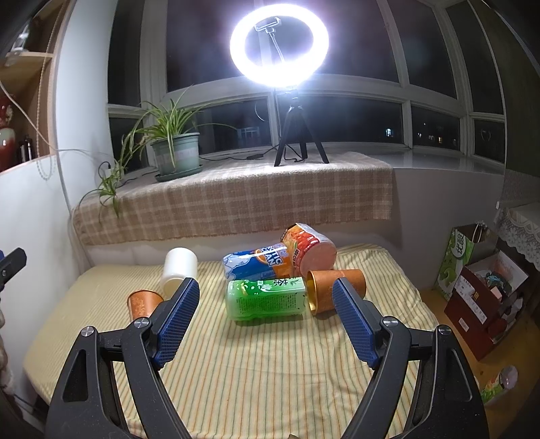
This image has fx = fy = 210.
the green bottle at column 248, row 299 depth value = 28.2cm
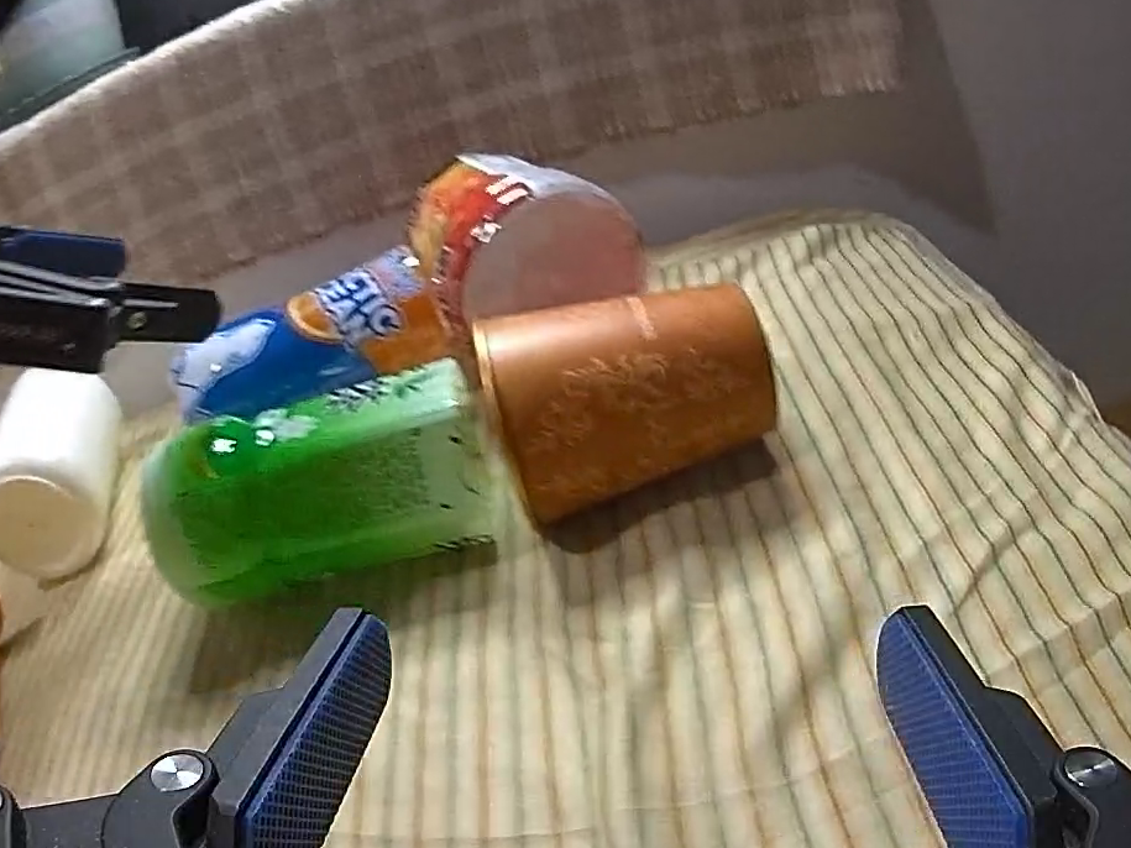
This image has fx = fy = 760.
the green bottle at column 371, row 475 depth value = 22.1cm
